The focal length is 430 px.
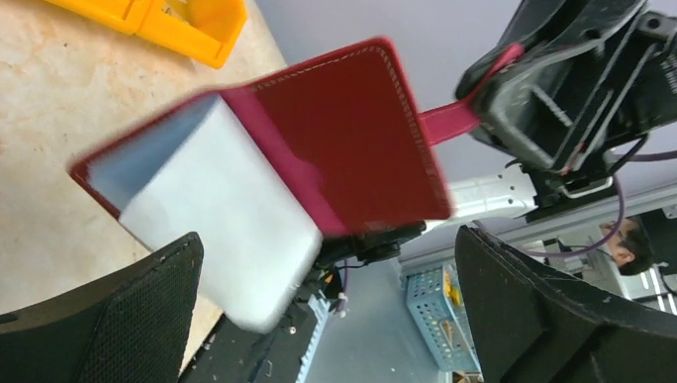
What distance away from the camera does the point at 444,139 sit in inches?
7.09

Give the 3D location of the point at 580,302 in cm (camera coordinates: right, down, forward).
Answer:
(4.9, 2.3, 8.7)

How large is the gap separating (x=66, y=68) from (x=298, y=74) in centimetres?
26.6

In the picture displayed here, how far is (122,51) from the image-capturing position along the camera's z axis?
387 mm

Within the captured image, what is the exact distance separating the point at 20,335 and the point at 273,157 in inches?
4.90

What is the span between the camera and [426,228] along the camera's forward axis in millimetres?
503

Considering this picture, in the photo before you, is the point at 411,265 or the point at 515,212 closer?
the point at 515,212

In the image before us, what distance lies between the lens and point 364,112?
165mm

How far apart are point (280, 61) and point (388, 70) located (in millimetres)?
596

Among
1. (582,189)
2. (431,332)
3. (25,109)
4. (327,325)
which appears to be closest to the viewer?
(25,109)

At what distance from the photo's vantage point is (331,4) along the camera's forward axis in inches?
28.37

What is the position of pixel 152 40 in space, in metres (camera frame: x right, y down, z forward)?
(-0.170, -0.139, 0.386)

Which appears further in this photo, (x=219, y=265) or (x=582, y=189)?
(x=582, y=189)

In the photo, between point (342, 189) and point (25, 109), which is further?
point (25, 109)

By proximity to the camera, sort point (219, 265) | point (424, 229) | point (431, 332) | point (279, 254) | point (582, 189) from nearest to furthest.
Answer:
1. point (219, 265)
2. point (279, 254)
3. point (582, 189)
4. point (424, 229)
5. point (431, 332)

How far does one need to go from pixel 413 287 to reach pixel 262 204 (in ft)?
2.475

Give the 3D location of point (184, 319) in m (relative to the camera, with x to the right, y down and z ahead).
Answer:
(-0.047, 0.039, 0.130)

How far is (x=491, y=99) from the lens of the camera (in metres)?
0.171

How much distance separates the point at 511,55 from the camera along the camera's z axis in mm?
187

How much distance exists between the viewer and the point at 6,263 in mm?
248

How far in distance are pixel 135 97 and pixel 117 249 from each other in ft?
0.480

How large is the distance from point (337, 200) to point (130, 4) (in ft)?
0.921

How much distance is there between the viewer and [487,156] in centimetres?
77.8
